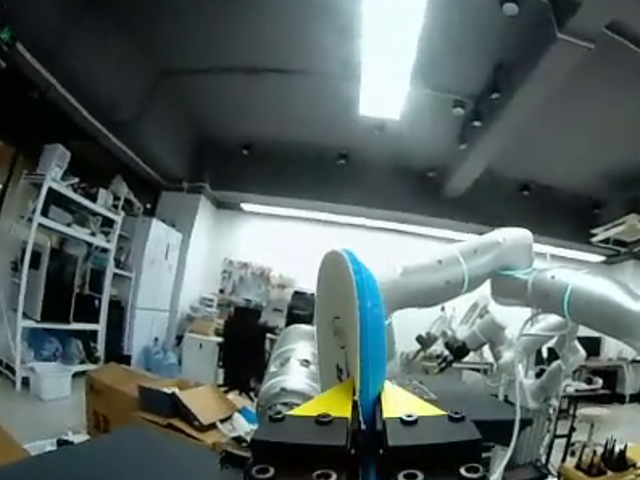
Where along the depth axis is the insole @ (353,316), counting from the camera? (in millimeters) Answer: It's roughly 113 mm from the lens.
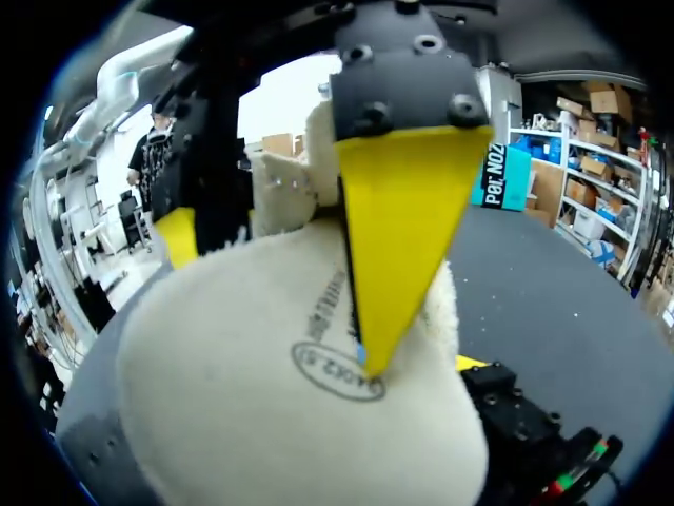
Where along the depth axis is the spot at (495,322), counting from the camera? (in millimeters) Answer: It's roughly 128 mm from the lens.
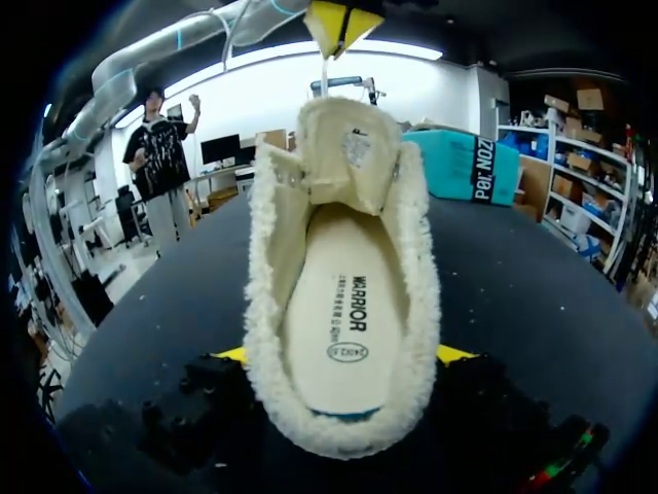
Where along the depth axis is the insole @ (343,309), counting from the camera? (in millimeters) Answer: It's roughly 102 mm from the lens.
